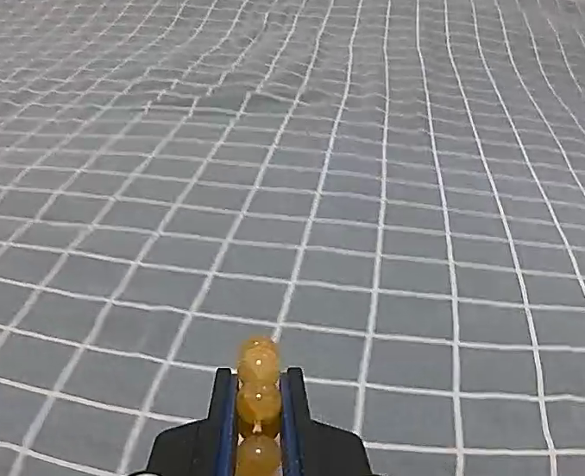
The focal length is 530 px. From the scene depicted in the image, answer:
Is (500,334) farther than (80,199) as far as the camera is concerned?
No

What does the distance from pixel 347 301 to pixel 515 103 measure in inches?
17.54

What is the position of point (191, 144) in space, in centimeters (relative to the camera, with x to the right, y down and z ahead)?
(-9.0, -8.5, 47.0)

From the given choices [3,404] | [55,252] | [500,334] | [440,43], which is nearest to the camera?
[3,404]

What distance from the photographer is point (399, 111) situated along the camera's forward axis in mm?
563

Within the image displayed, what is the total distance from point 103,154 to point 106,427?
0.289m

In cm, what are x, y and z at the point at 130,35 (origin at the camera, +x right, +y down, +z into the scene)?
(-24.1, -30.8, 73.8)

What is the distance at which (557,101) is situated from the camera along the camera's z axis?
62.8 centimetres

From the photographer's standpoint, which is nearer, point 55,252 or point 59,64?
point 55,252

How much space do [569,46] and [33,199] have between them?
2.720ft

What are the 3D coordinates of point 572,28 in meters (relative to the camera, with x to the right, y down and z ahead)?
(0.512, -0.382, 0.819)

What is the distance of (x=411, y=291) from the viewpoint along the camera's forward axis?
0.318 metres

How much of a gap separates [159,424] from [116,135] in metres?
0.332

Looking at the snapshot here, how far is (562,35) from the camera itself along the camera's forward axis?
79.5 cm

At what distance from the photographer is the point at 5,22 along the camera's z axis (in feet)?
2.586

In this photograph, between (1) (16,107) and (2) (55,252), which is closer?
(2) (55,252)

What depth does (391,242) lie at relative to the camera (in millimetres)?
361

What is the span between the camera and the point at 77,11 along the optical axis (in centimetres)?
80.7

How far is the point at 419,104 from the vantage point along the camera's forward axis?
583mm

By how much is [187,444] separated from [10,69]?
71.6 centimetres

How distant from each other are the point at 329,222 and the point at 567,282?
0.175 metres

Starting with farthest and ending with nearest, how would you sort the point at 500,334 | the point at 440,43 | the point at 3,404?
the point at 440,43
the point at 500,334
the point at 3,404

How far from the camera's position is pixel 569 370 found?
26.7 centimetres
